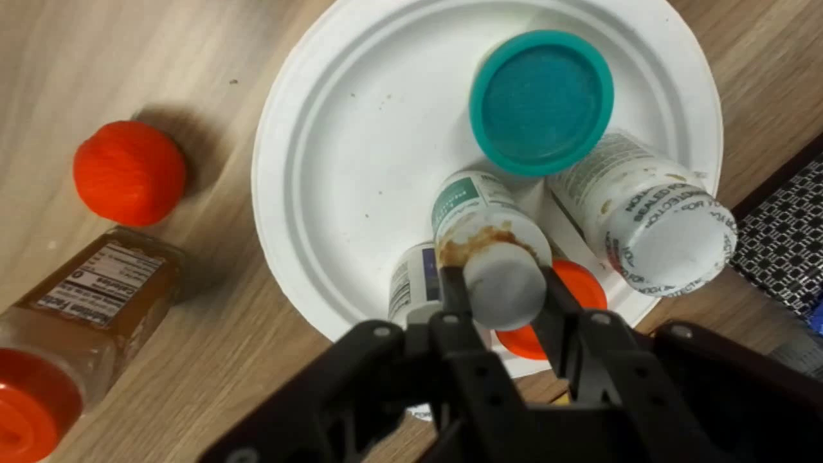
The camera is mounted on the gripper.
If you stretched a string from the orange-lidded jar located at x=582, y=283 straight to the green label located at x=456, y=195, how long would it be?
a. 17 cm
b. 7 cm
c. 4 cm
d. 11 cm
b
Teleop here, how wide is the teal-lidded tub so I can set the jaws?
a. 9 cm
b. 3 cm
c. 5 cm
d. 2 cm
c
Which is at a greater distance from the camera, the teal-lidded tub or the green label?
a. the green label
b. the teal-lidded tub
a
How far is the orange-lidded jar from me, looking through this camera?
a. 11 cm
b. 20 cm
b
